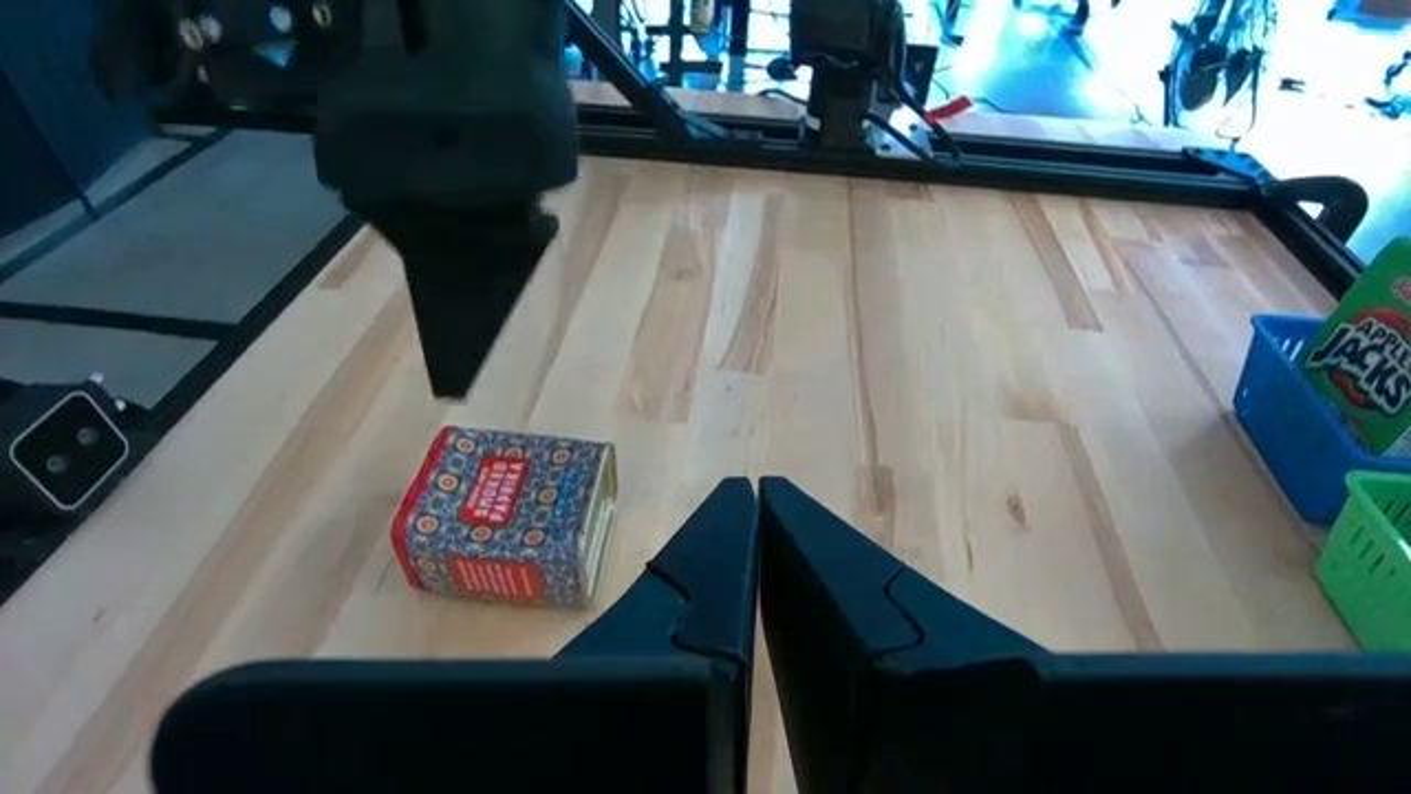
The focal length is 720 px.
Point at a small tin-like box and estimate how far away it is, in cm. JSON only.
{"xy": [501, 521], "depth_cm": 29.5}
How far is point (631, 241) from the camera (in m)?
0.54
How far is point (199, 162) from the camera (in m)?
2.41
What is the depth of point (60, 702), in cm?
27.3
